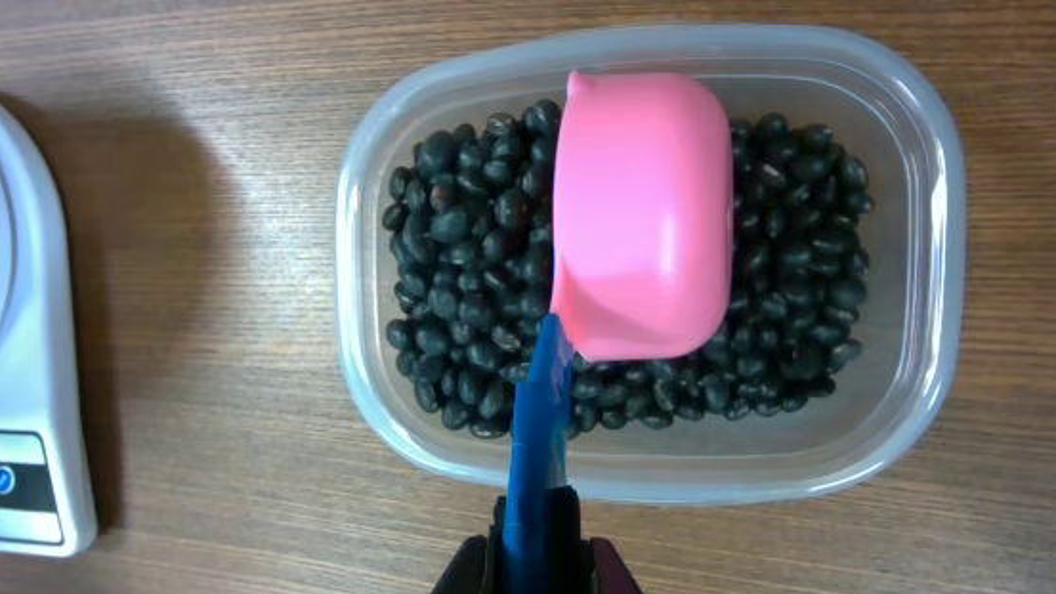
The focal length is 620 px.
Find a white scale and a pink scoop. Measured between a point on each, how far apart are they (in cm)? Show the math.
White scale: at (16, 499), depth ≈ 28.0 cm
Pink scoop: at (644, 193), depth ≈ 13.7 cm
Difference in the image plane ≈ 28.3 cm
Depth difference = 28.0 - 13.7 = 14.3 cm
Distance = √(difference in the image plane² + depth difference²) = √(28.3² + 14.3²) = 31.7 cm
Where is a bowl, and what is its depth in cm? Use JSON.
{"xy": [808, 73], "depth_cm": 14.9}
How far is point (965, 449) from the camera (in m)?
0.210
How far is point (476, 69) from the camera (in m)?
0.162
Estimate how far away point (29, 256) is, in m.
0.262
